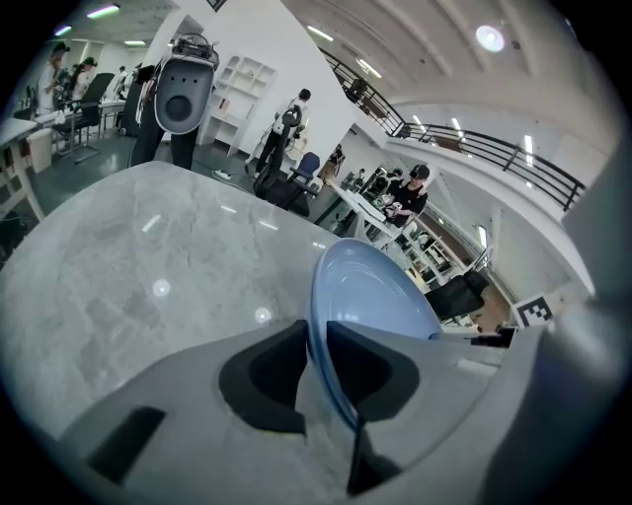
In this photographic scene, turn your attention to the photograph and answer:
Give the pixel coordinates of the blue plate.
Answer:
(371, 287)

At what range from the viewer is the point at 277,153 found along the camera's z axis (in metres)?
1.04

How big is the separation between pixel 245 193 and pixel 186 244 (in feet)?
0.83

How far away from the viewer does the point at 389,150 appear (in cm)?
407.1

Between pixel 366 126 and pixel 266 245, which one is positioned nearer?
pixel 266 245

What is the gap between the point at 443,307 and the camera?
1.08 meters

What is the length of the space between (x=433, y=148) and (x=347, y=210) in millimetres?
2663

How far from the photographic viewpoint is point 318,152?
9.907ft

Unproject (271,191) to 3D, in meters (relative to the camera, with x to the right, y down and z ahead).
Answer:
(-0.369, -0.463, 1.186)

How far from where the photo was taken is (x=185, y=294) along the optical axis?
0.499 feet

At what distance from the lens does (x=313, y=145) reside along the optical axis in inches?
114.21

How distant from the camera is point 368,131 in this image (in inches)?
155.82

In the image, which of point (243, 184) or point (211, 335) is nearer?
point (211, 335)

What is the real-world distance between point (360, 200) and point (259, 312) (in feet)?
4.86

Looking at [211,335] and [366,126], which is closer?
[211,335]

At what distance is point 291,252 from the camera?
33.7 centimetres

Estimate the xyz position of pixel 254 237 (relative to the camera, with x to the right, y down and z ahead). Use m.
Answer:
(-0.129, -0.020, 0.303)

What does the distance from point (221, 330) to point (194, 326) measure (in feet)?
0.11
